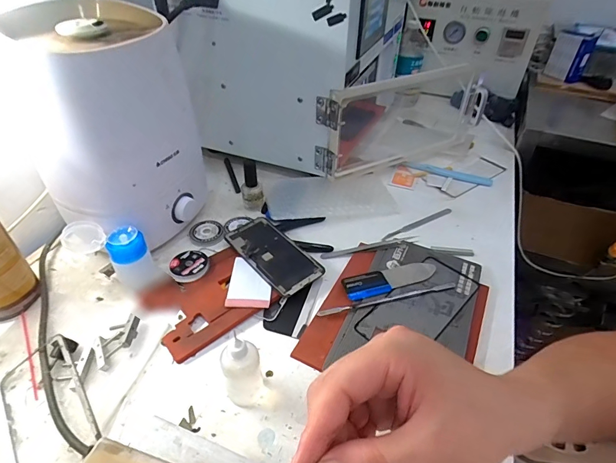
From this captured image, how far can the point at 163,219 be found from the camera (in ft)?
1.567

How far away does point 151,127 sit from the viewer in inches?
16.76

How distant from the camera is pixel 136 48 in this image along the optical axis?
38.5 cm

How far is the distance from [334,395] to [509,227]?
18.95 inches

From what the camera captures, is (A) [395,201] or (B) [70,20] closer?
(B) [70,20]

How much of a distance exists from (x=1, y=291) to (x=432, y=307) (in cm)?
47.1

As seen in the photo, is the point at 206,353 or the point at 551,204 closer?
the point at 206,353

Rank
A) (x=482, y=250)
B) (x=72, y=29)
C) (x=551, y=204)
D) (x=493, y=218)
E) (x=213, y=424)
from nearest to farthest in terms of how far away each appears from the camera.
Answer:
(x=213, y=424) → (x=72, y=29) → (x=482, y=250) → (x=493, y=218) → (x=551, y=204)

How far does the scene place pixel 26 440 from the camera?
323 millimetres

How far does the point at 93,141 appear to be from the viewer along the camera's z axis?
1.253ft

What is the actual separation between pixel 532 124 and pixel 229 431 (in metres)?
0.701

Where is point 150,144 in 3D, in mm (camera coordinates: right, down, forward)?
(-179, -98, 428)

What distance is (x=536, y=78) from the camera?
793 mm

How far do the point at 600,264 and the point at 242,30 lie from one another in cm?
78.8

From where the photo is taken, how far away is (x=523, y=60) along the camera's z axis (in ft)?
2.489

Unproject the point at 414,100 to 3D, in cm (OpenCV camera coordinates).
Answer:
(25.4, -31.1, 89.9)

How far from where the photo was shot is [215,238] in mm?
522

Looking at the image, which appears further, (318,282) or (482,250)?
(482,250)

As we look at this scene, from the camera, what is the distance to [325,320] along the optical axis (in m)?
0.421

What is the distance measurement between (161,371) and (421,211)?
0.411 metres

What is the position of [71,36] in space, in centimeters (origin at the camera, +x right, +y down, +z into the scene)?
(-23.8, -19.6, 38.1)

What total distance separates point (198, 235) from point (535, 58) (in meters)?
0.775

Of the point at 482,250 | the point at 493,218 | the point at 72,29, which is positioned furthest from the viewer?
the point at 493,218
